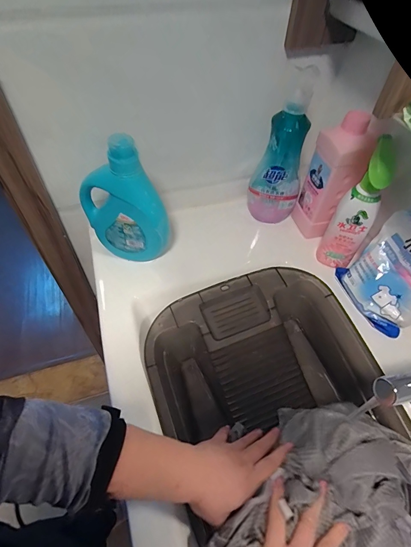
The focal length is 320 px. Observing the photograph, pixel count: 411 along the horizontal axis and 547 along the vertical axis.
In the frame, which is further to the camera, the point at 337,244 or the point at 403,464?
the point at 337,244

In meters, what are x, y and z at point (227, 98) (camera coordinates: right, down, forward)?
(0.041, -0.329, 0.599)

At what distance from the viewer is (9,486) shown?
0.26 meters

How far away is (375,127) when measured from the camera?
1.708 ft

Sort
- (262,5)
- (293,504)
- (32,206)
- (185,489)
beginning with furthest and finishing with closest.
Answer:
(32,206), (262,5), (293,504), (185,489)

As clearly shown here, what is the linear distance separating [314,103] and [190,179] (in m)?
0.29

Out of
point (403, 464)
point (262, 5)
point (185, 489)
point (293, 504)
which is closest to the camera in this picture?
point (185, 489)

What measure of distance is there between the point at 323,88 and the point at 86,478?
709 mm

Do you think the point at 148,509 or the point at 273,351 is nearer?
the point at 148,509

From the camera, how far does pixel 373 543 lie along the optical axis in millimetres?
362

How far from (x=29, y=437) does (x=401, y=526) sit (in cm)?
42.7

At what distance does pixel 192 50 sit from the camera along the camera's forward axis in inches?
20.53

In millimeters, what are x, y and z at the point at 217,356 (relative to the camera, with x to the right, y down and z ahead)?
(19, 134, 518)

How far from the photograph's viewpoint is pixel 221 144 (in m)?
0.66

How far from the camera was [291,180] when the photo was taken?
2.048ft

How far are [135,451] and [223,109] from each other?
587 millimetres

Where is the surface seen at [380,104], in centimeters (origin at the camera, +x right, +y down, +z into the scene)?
(20.4, -19.7, 37.3)

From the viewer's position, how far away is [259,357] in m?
0.53

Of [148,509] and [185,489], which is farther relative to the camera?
[148,509]

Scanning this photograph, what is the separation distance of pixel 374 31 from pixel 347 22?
0.06 meters

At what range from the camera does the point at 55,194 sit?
61.5 cm

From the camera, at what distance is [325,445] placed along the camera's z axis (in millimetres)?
403

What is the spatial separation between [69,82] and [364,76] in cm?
52.4
